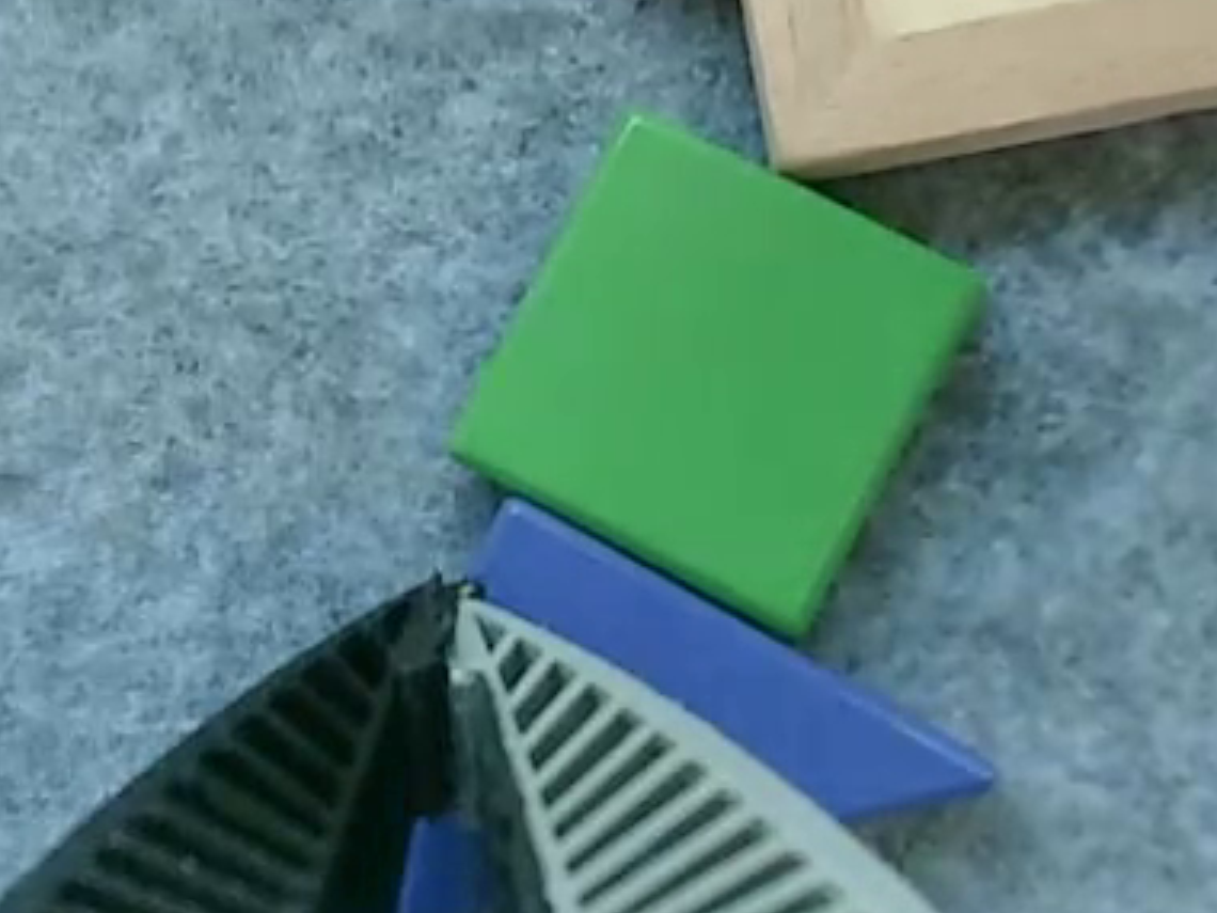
Question: To fix the centring error on the dark blue triangle, should the camera be rotated right or left?
Answer: right

Question: When handing tools across in bottom-to-top image order, which of the dark blue triangle or the green square passes over last?
Answer: the green square

Question: Suppose the photo is turned upside down. Does the green square end up nearer the bottom than the dark blue triangle?
Answer: yes

